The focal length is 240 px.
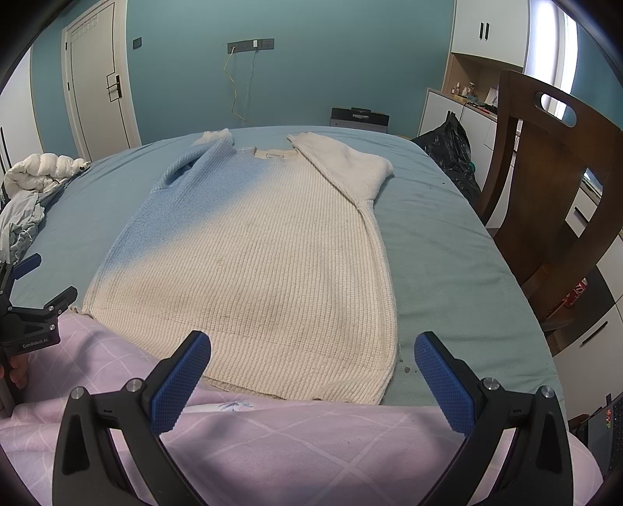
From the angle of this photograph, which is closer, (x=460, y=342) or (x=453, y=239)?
(x=460, y=342)

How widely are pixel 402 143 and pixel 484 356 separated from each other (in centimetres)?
85.6

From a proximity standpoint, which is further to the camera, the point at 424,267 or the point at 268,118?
the point at 268,118

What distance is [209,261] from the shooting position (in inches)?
14.85

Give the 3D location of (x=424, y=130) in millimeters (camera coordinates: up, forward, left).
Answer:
(1081, 1569, -898)

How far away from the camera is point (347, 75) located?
1322 mm

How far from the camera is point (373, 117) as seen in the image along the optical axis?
1471 mm

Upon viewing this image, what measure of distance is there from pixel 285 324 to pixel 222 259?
0.522ft

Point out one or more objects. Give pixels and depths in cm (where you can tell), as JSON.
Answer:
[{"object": "dark wooden chair", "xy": [545, 187]}, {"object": "teal-sheeted bed", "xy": [448, 249], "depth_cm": 44.0}, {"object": "pink checked quilt", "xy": [312, 440]}]

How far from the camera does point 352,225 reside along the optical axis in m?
0.45

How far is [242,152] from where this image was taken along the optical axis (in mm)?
655

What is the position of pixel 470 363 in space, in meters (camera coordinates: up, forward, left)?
(-0.150, 0.282, -0.237)

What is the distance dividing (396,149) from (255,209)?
2.036 ft

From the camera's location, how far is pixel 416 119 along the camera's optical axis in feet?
5.15

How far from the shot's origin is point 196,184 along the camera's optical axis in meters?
0.53

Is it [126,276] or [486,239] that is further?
[486,239]

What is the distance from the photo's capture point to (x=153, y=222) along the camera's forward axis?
0.43 metres

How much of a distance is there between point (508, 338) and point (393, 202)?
1.282 feet
